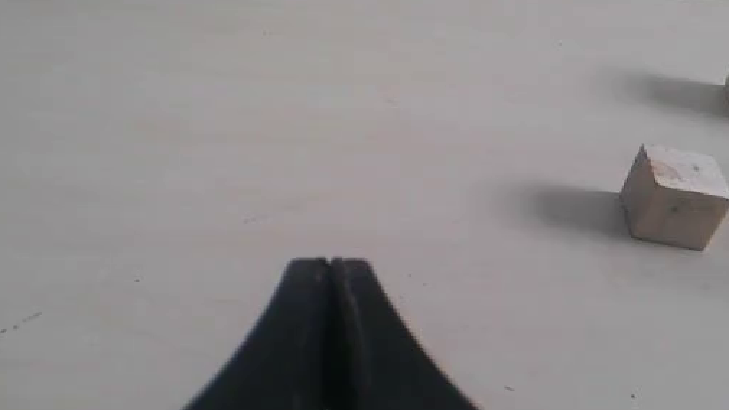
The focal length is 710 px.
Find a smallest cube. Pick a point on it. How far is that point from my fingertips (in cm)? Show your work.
Where the fingertips would meet: at (337, 311), depth ≈ 12.0 cm
Smallest cube: at (674, 197), depth ≈ 38.0 cm
Ahead = object depth − fingertip depth = 38.0 − 12.0 = 26.0 cm
Right of the fingertips ≈ 18.2 cm
Down from the fingertips ≈ 0.8 cm
Distance = √(ahead² + right² + down²) = √(26.0² + 18.2² + 0.8²) = 31.7 cm
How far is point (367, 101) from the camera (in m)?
0.490
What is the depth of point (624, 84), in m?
0.544
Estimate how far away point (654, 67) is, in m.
0.570
